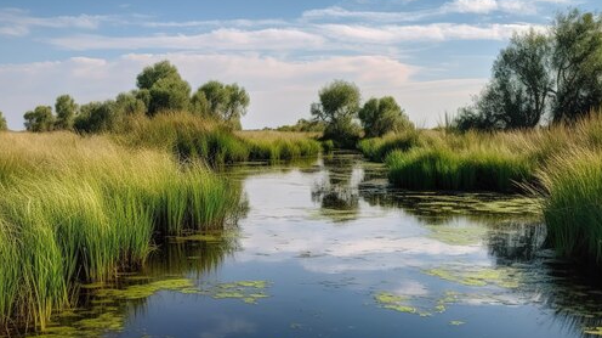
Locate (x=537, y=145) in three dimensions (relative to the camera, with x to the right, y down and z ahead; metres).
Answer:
(5.62, -0.56, 15.04)

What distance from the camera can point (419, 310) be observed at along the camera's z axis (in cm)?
559

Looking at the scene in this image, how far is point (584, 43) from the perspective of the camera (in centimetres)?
2757

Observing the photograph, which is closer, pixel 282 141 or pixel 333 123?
pixel 282 141

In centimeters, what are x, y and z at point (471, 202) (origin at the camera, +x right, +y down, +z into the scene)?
(353, 69, 1300)

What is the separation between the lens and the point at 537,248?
835 centimetres

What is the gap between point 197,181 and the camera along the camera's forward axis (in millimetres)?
9658

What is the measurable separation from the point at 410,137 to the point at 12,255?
22341mm

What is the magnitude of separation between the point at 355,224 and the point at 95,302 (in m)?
5.60

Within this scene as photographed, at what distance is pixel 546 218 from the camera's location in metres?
8.53

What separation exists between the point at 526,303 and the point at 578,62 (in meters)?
25.0

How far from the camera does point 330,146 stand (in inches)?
1910

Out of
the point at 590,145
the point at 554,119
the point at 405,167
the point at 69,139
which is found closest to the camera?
the point at 590,145

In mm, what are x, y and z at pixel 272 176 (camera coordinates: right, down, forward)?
(-917, 254, 19852)

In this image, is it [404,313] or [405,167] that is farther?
[405,167]

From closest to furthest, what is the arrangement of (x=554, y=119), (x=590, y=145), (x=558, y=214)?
(x=558, y=214)
(x=590, y=145)
(x=554, y=119)

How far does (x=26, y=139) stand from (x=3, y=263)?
28.9 feet

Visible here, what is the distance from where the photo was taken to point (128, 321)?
5218 mm

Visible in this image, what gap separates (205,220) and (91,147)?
3.67 m

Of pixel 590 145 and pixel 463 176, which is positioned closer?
pixel 590 145

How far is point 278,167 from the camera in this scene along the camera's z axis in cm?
2542

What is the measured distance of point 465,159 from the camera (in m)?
16.2

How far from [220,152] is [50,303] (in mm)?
18031
